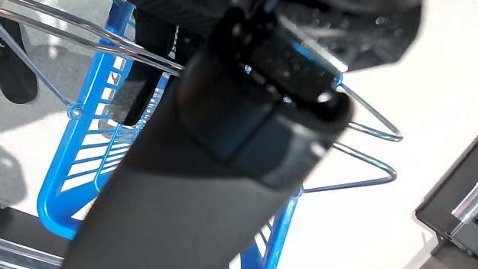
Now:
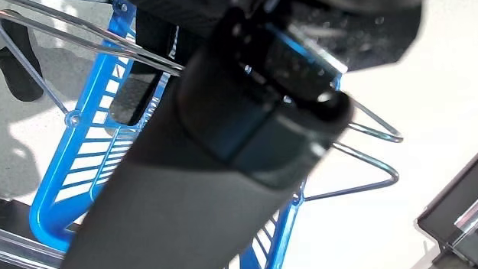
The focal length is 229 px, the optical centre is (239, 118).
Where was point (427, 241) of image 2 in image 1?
[425, 232]
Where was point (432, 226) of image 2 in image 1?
[430, 217]
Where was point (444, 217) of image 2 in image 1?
[442, 207]
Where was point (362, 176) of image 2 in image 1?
[360, 169]
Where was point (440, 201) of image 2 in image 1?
[436, 192]
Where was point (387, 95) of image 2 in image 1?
[382, 88]
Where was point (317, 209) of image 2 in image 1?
[317, 205]
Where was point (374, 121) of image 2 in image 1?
[370, 115]
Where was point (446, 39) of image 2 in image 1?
[437, 31]
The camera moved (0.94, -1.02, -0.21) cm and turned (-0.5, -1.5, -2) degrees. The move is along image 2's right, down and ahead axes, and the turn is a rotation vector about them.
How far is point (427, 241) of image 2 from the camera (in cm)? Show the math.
Same point in image 1: (425, 232)
Lens distortion: small
Without the rotation = (425, 232) rotated by (0.5, 1.5, 2) degrees = (430, 239)
Parallax in x = 430 - 427 = 3 px, too small to triangulate
Depth ≈ 84.3 cm
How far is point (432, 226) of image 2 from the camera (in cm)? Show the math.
Same point in image 1: (430, 217)
Lens distortion: small
Without the rotation = (430, 217) rotated by (0.5, 1.5, 2) degrees = (436, 224)
Parallax in x = 436 - 432 = 4 px, too small to triangulate
Depth ≈ 72.0 cm
